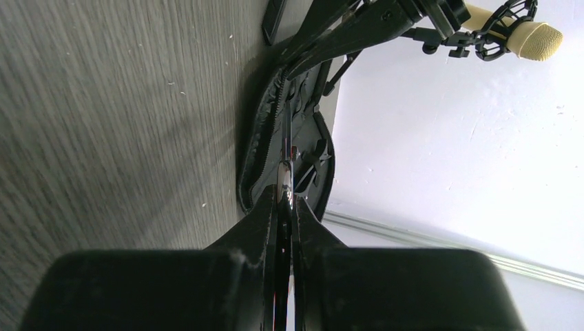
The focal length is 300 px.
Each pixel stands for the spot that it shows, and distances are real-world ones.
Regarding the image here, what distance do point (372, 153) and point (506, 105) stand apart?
12.14 inches

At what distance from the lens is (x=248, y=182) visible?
217 millimetres

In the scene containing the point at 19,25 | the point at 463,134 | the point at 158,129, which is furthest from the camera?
the point at 463,134

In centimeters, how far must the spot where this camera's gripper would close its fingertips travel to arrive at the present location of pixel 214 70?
7.5

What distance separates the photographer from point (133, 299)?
3.1 centimetres

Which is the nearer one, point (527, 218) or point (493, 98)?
point (493, 98)

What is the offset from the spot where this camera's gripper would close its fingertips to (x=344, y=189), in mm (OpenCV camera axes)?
(153, 53, 732)

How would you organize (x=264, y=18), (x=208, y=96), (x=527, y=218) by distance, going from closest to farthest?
1. (x=208, y=96)
2. (x=264, y=18)
3. (x=527, y=218)

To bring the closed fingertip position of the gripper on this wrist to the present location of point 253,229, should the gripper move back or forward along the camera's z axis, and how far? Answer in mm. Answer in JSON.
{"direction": "back", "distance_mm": 54}

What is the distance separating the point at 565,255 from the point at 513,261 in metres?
0.114

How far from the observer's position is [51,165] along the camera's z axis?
0.081 metres

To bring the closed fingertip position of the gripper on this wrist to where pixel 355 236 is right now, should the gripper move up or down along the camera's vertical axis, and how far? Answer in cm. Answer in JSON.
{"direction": "down", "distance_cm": 19.3}

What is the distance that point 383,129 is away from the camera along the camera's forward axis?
0.746 metres

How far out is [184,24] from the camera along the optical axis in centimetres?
12.1

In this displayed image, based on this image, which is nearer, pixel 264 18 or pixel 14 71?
pixel 14 71

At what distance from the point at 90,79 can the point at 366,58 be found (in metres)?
0.655

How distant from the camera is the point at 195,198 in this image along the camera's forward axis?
0.532 ft

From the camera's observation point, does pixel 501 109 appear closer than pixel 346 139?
Yes

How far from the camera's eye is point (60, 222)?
88mm

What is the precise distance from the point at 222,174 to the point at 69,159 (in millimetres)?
105

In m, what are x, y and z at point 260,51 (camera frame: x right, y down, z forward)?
(-0.023, -0.079, 0.203)

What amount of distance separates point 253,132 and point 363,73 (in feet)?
1.809

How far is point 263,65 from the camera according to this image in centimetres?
21.4

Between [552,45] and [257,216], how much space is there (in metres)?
0.493

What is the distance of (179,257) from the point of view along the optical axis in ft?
0.111

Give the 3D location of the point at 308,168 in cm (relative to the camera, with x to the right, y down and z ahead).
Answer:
(1.6, 0.2, 31.7)

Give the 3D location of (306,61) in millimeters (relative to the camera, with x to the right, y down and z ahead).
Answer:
(8, -65, 185)
